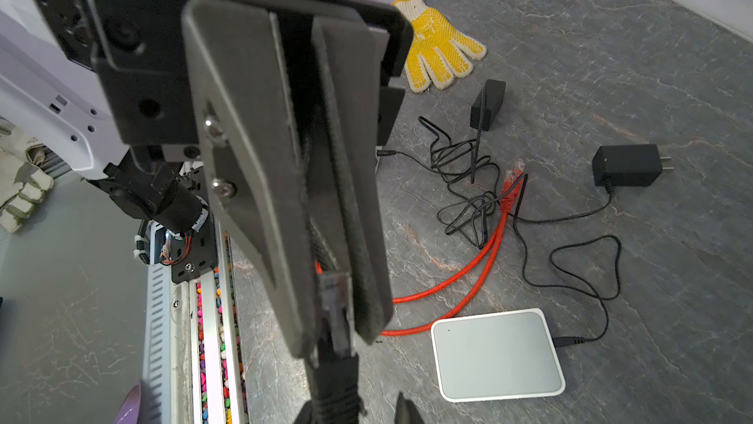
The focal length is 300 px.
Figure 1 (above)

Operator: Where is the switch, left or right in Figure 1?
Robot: right
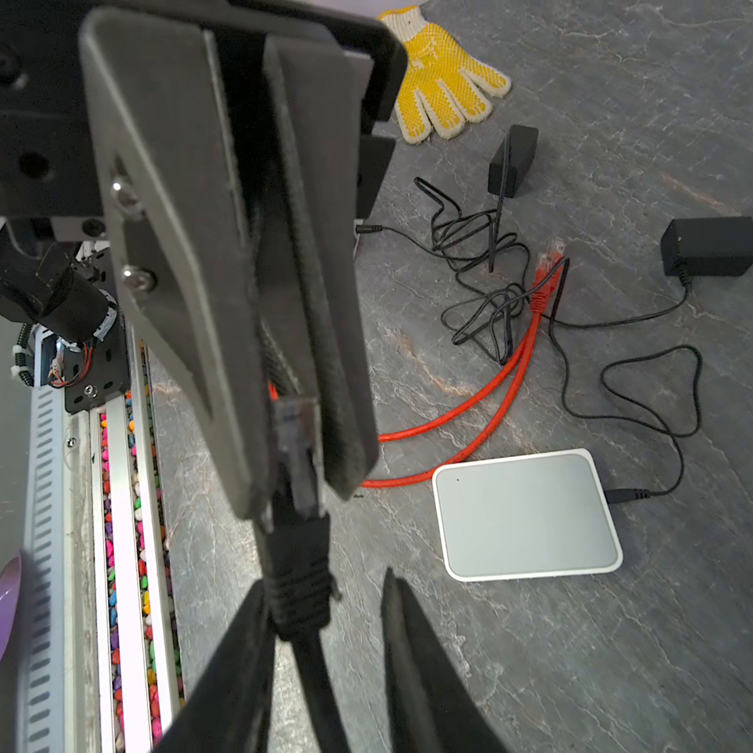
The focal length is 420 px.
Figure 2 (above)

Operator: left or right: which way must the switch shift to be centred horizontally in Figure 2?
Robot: left
